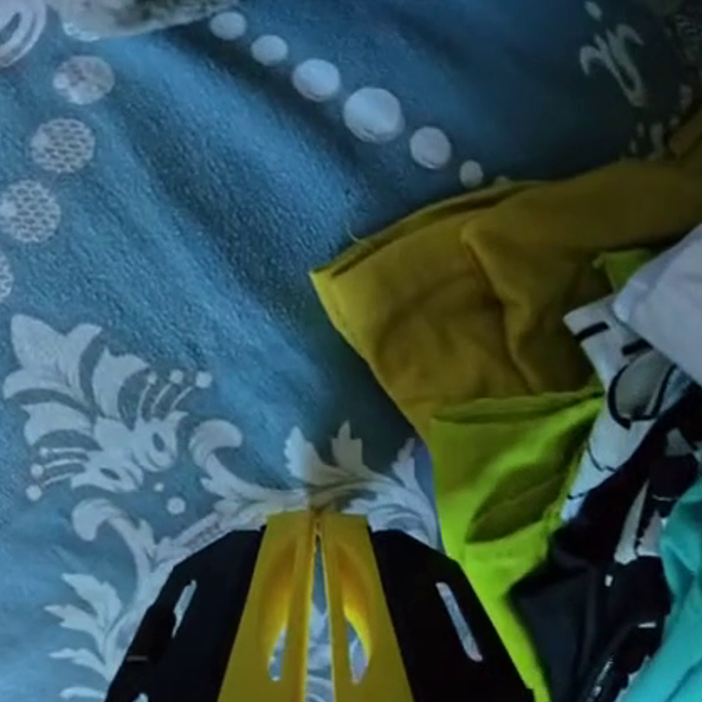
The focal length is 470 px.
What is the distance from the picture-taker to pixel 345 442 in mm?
193

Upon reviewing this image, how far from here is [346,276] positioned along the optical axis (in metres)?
0.174

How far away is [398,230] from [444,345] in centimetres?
4.5

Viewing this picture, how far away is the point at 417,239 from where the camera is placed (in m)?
0.177

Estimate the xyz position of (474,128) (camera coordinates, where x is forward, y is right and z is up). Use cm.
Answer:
(18.8, 4.9, 9.3)

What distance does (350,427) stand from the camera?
192 mm

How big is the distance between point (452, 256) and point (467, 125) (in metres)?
0.058

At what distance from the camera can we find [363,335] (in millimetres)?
178

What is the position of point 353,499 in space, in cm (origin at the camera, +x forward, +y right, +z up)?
(19.7, 0.1, -6.3)

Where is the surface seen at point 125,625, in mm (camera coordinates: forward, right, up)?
(179, -108, -122)

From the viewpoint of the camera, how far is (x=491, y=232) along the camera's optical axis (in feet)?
0.574

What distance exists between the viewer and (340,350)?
187 mm

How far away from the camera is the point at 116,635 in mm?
179

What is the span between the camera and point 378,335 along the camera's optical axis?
7.02 inches
